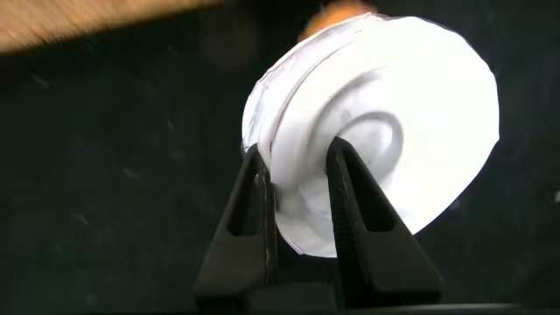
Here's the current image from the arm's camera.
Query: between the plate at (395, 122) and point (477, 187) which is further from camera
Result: Point (477, 187) is the more distant one.
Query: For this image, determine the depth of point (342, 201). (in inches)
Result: 3.3 inches from the camera.
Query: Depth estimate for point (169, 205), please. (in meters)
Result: It's 0.207 meters away.
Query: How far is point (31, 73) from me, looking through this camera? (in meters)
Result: The depth is 0.180 meters.
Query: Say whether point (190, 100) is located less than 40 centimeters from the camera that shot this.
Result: yes
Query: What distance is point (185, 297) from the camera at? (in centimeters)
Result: About 21.6 centimeters from the camera.
